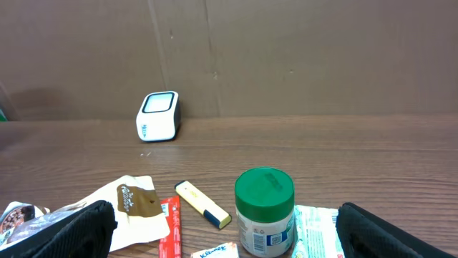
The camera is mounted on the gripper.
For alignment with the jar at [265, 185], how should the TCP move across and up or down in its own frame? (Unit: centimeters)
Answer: The gripper should go 4.1 cm to the right and 9.0 cm down.
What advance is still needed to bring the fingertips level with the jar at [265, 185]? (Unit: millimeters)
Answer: It's 132 mm.
